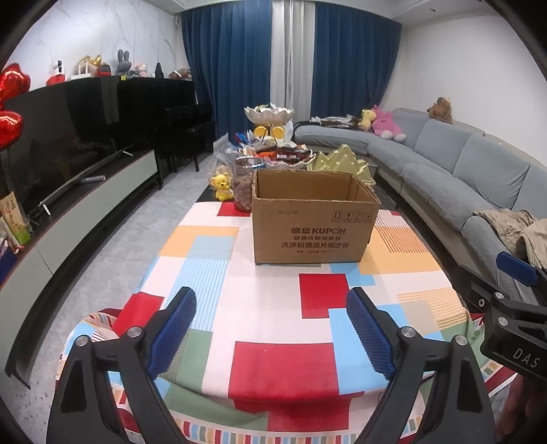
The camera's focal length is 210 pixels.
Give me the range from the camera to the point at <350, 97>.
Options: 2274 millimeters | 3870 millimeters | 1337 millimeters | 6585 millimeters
2274 millimeters
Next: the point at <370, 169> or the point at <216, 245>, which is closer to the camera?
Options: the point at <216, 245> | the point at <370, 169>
the point at <216, 245>
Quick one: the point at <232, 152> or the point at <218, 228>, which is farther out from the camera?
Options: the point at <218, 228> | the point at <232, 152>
the point at <232, 152>
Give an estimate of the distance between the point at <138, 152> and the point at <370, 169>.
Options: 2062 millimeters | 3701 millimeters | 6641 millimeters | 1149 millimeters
2062 millimeters
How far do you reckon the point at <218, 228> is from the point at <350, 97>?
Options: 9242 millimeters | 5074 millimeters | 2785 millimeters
2785 millimeters
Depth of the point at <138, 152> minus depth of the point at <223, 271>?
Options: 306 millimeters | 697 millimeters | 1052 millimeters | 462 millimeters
1052 millimeters
